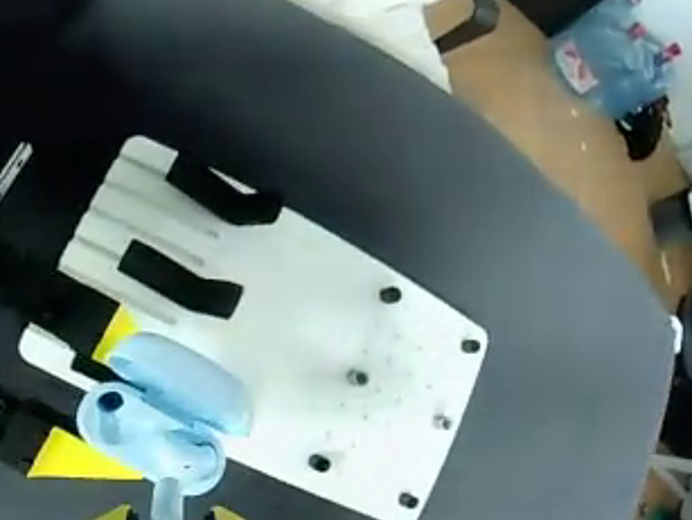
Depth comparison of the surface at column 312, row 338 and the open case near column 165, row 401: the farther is the surface at column 312, row 338.
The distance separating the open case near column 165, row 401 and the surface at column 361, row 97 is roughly 0.301 m.
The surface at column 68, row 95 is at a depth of 0.271 m.
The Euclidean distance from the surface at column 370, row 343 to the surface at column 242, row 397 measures 0.194 m.
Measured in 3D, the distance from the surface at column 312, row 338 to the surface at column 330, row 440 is 0.067 m.
